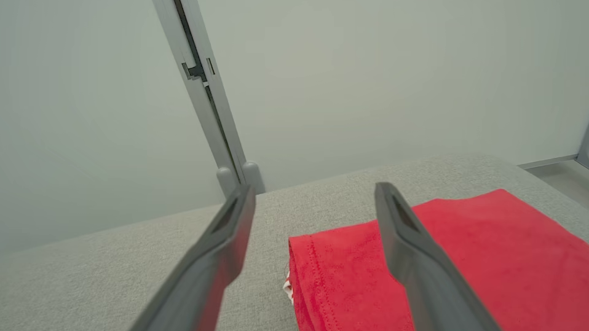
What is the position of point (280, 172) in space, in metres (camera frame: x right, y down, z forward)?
(-0.039, 0.019, 0.820)

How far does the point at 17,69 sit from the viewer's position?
2.052 ft

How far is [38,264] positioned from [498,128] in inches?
40.41

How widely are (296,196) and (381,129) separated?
446 millimetres

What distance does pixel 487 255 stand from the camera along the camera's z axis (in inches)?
8.07

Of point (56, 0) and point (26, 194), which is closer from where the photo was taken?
point (56, 0)

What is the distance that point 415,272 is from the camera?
7.4 cm

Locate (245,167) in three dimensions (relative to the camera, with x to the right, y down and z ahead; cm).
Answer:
(-12.8, 0.6, 80.2)

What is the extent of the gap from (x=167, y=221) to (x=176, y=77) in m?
0.372

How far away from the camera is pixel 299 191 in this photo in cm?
43.5

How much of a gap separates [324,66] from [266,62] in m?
0.131

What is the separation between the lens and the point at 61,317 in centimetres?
30.9

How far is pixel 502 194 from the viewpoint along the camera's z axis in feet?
0.863

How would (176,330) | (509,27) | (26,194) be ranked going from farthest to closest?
(26,194), (509,27), (176,330)

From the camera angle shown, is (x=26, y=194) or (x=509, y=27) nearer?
(x=509, y=27)

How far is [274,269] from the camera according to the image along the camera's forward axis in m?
0.310

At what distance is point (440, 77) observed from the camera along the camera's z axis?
2.398 feet

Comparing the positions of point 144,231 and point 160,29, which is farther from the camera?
point 160,29

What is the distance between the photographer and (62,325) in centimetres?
29.8

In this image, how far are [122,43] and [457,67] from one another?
758mm

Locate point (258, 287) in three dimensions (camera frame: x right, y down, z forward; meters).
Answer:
(-0.035, 0.119, 0.296)

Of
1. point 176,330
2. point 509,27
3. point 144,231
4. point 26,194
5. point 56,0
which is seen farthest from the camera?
point 26,194

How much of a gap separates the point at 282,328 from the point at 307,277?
75 millimetres
